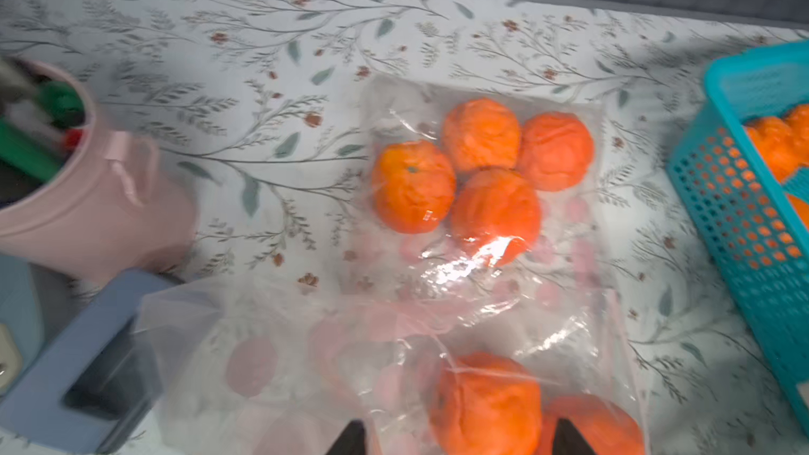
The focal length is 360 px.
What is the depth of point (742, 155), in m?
0.279
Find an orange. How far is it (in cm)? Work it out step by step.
Pixel: (487, 406)
Edge pixels: (435, 400), (540, 431)
Span in pixels = √((540 − 435)² + (431 − 400)²) = 109 px
Actual span ≈ 6.8 cm
Depth = focal length × actual span ÷ span in pixels = 360 × 6.8 ÷ 109 = 22.5 cm
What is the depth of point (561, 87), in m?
0.409
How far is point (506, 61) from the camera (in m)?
0.408
